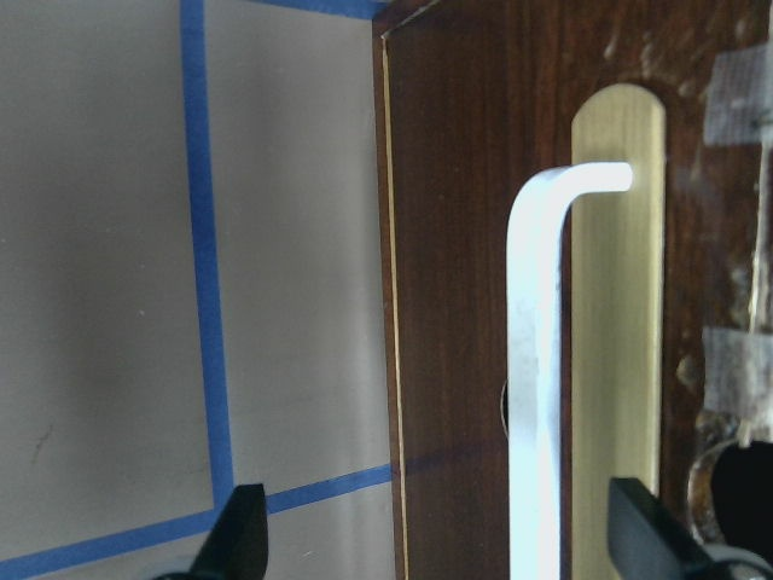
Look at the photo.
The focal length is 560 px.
Where do I need to move, side to side and up and down, to be pointing at the white handle? Reply in plain English.

Roughly 2.6 cm to the right and 8.2 cm up.

Quick one: depth of the white handle? Reply in plain English.

Maybe 13.8 cm.

